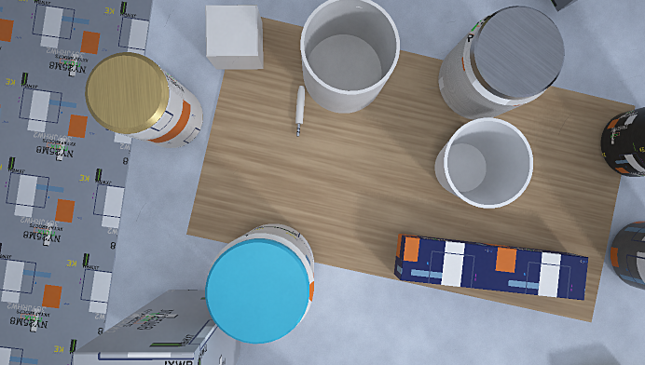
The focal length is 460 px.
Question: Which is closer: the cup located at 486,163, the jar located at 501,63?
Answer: jar

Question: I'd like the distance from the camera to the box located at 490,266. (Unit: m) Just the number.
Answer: 0.451

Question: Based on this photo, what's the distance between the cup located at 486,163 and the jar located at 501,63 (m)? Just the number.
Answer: 0.131

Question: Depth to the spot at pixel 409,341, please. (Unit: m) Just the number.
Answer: 0.487

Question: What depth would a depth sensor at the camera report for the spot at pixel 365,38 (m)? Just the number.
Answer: 0.480

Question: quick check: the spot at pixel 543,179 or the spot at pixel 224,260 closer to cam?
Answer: spot at pixel 224,260

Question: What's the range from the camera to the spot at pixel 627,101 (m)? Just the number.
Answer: 0.498

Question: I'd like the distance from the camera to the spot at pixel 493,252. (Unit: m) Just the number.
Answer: 0.452

